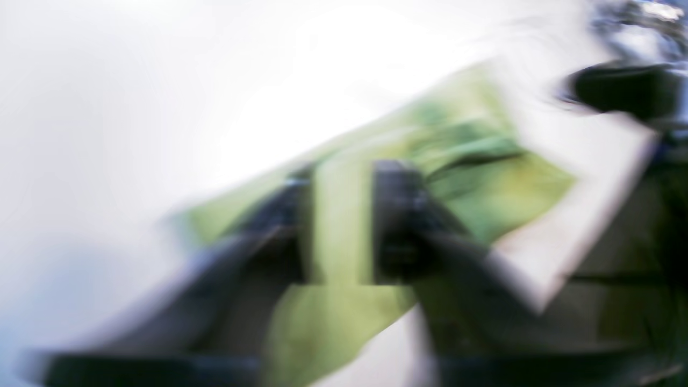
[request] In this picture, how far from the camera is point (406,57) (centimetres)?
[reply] 32.3 centimetres
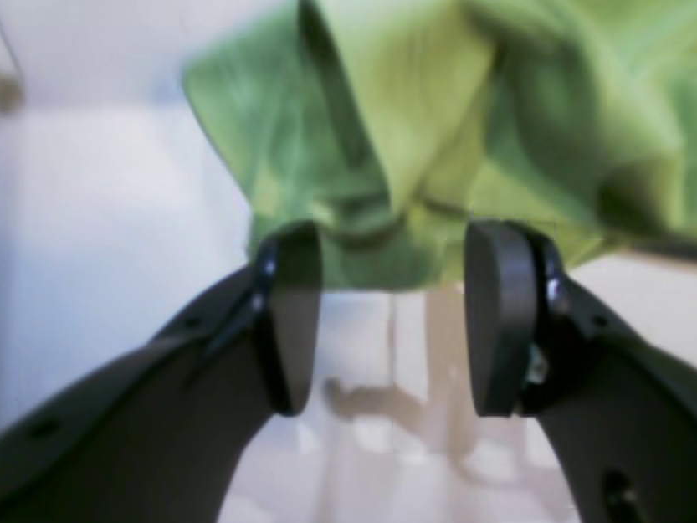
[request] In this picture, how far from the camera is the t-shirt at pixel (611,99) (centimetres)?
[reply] 9.3 centimetres
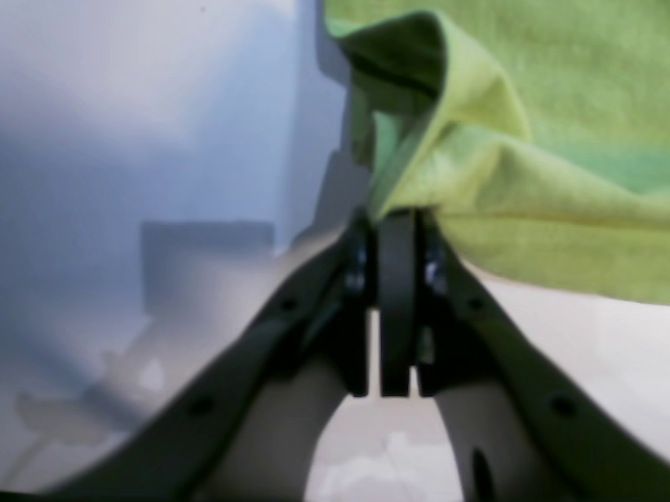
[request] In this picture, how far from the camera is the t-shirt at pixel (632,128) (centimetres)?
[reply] 12.7 centimetres
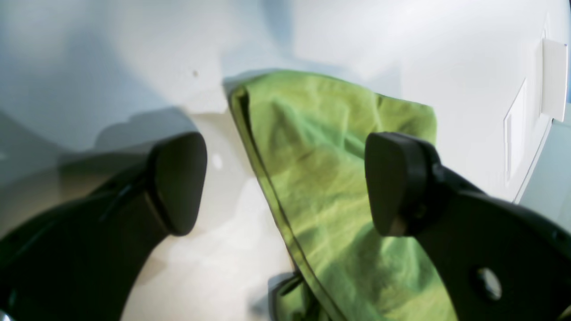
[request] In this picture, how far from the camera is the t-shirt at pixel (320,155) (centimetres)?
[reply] 14.4 centimetres
